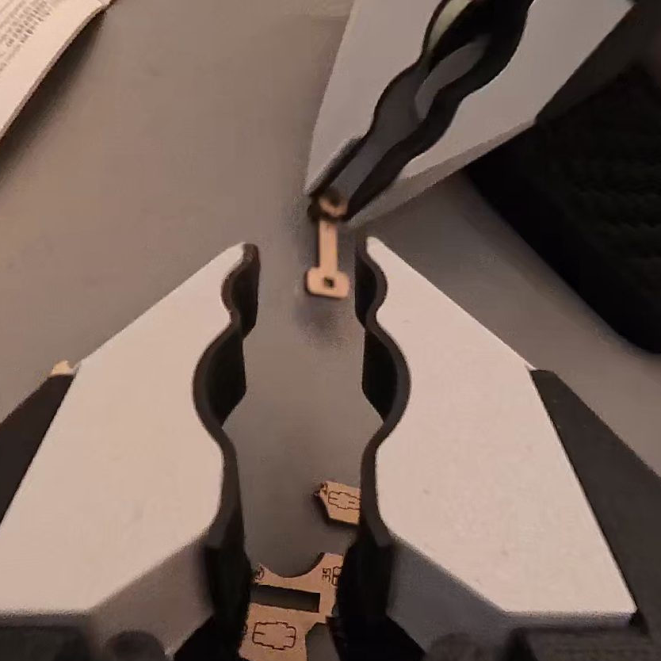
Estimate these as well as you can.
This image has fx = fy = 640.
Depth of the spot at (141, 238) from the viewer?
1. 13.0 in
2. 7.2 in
2
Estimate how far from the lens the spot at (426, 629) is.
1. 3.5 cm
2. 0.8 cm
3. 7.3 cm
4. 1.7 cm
3
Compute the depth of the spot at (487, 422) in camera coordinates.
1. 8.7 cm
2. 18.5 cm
1
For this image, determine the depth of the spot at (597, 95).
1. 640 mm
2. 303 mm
2
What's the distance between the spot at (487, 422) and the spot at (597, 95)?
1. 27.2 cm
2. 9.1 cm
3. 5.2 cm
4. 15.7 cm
1
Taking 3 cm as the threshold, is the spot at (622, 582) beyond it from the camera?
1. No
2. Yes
2
